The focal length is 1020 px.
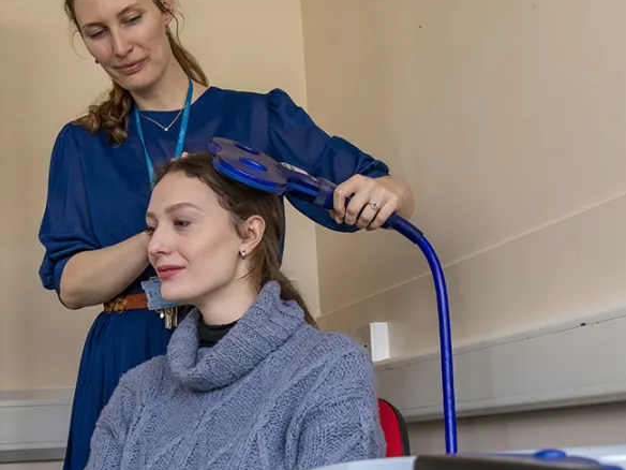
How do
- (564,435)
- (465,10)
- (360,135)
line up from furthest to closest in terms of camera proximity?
1. (360,135)
2. (465,10)
3. (564,435)

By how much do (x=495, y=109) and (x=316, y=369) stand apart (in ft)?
2.09

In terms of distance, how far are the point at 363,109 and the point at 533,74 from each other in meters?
0.68

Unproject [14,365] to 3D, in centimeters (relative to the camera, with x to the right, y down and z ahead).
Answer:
(-70, 30, 233)

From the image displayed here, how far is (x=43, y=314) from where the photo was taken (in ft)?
7.77

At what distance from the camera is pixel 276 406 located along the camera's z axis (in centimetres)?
122

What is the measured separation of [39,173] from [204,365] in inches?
49.4

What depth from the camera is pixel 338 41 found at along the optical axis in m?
2.38

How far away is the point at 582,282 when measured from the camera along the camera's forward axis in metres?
1.41

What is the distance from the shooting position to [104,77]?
8.21 ft

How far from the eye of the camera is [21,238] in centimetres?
238

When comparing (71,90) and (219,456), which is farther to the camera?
(71,90)

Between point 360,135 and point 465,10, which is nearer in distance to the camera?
point 465,10

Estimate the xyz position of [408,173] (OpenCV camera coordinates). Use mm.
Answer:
(184, -118, 1970)

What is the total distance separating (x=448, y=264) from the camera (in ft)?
5.85

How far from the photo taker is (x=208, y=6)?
8.49 feet

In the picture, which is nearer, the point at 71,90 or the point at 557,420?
the point at 557,420

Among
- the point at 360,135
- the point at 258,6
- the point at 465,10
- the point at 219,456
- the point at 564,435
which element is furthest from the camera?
the point at 258,6

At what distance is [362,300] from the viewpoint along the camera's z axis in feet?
7.12

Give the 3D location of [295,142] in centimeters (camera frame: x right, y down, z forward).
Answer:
(-3, -16, 172)

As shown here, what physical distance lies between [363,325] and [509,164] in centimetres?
62

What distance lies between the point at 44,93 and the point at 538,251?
140 centimetres

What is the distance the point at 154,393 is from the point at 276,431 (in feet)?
0.89
